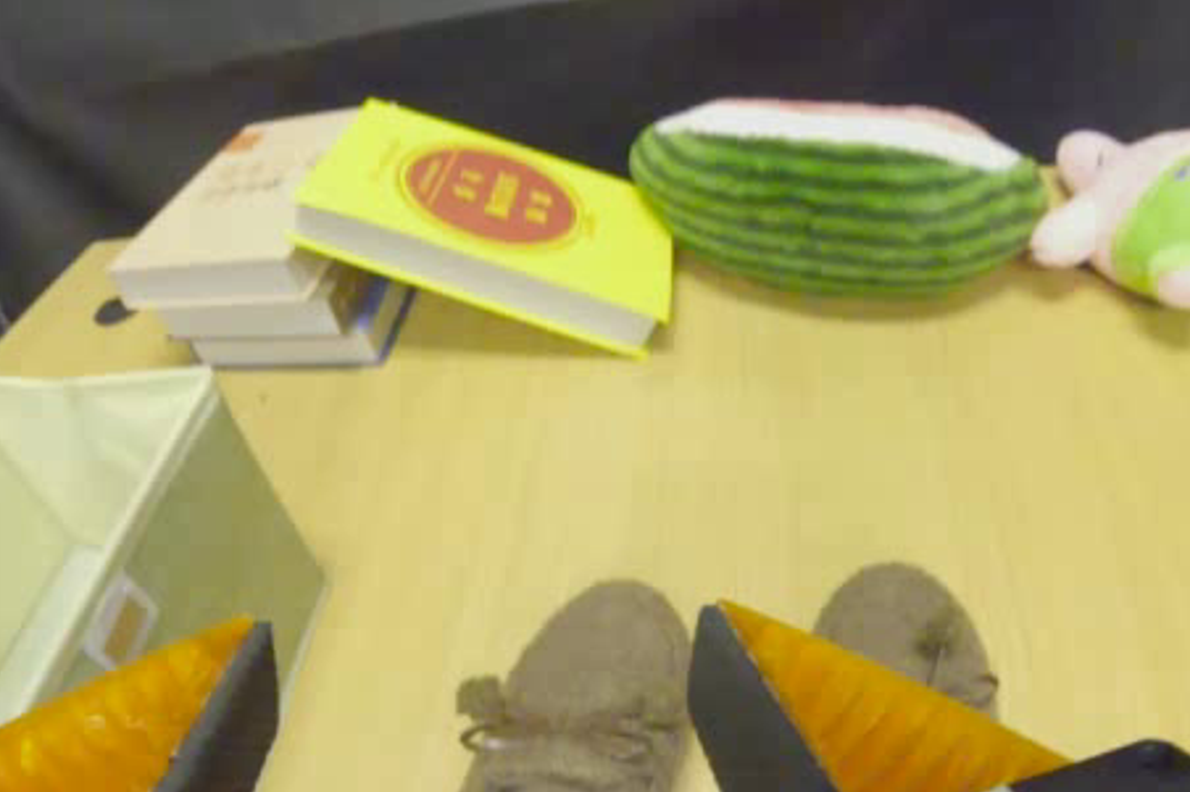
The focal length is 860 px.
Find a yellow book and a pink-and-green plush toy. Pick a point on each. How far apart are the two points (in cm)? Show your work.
Yellow book: pixel (488, 214), depth ≈ 60.7 cm
Pink-and-green plush toy: pixel (1167, 219), depth ≈ 44.1 cm
Offset across the image ≈ 45.6 cm
Depth offset = 60.7 - 44.1 = 16.6 cm
Straight-line distance = √(offset across the image² + depth offset²) = √(45.6² + 16.6²) = 48.5 cm
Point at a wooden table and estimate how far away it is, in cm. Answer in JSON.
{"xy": [1128, 509], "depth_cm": 35.8}
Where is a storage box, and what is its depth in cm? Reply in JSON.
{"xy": [17, 561], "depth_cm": 45.1}
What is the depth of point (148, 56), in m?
0.89
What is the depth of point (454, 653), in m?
0.40
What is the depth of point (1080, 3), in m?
0.67
